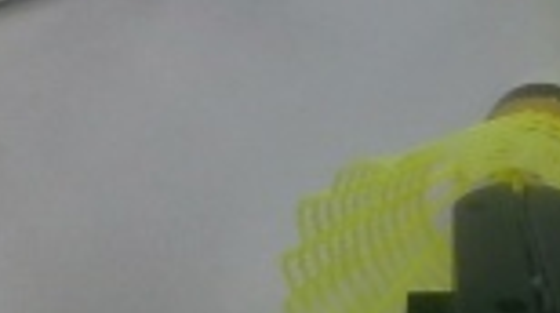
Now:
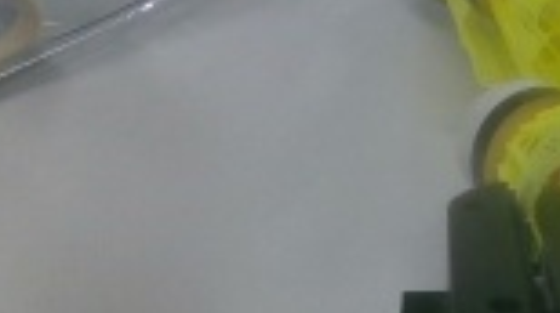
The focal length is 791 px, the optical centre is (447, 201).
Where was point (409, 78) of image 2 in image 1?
[543, 2]
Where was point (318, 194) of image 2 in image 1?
[445, 114]
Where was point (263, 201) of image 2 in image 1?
[386, 115]
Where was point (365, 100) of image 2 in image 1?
[496, 20]
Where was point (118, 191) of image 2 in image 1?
[230, 87]
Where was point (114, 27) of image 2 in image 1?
out of view
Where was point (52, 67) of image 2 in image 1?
out of view
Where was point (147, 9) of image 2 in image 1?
out of view
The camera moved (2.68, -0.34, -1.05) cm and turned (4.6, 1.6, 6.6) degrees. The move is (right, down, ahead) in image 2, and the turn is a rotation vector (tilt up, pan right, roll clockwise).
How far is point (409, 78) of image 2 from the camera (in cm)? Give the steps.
Same point in image 1: (543, 2)
Lens distortion: small
Corrected for the turn = (543, 2) rotated by (-4.6, -1.6, -6.6) degrees = (500, 60)
Parallax in x = 500 - 409 = 91 px
Pixels from centre = 500 - 447 = 53 px
Depth = (focal length * move right - pixels from centre * move ahead) / parallax = (791 * 2.68 - 53 * (-1.05)) / 91 = (2119.88 - (-55.65)) / 91 = 2175.53 / 91 = 23.9 cm
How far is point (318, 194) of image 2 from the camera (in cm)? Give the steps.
Same point in image 1: (445, 114)
Lens distortion: small
Corrected for the turn = (445, 114) rotated by (-4.6, -1.6, -6.6) degrees = (417, 180)
Parallax in x = 417 - 318 = 99 px
Pixels from centre = 417 - 447 = -30 px
Depth = (focal length * move right - pixels from centre * move ahead) / parallax = (791 * 2.68 - (-30) * (-1.05)) / 99 = (2119.88 - 31.5) / 99 = 2088.38 / 99 = 21.1 cm
